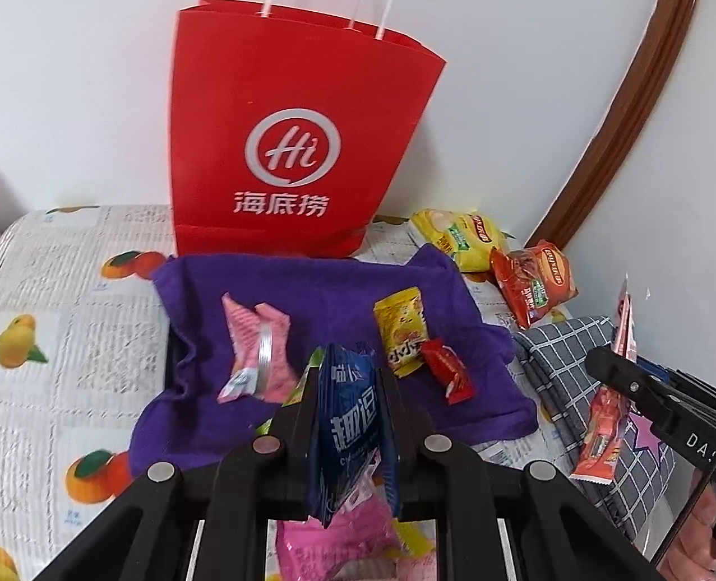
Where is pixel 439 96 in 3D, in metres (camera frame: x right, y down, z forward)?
(0.112, -0.260, 0.401)

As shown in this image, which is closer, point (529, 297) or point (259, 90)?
point (259, 90)

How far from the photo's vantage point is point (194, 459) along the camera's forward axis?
193 millimetres

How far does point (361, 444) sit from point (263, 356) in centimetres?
17.2

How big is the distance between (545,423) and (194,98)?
1.580 ft

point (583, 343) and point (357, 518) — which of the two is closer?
point (357, 518)

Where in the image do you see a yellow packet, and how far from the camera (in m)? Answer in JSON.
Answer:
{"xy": [403, 330], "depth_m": 0.329}

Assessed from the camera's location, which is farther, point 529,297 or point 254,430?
point 529,297

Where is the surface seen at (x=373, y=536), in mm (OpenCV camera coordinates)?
(11, 152, 173)

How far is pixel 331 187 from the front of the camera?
0.332m

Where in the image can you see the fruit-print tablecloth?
(36, 350)

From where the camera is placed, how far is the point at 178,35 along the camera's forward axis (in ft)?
0.561

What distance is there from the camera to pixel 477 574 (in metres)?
0.039

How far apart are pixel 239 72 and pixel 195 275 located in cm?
19.5

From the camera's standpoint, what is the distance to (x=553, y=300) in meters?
0.472

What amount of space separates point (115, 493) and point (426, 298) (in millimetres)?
381

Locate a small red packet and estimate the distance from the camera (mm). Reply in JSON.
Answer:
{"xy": [448, 370], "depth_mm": 321}

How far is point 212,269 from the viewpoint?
32.1 centimetres

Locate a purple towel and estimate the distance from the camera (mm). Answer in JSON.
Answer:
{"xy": [322, 294], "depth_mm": 370}

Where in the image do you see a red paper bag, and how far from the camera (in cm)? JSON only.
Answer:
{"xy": [294, 148], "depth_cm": 28.2}

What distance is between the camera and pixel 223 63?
0.202 m

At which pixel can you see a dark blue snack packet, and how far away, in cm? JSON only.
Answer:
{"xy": [350, 423], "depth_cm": 9.3}

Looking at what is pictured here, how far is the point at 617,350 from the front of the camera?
15.5cm
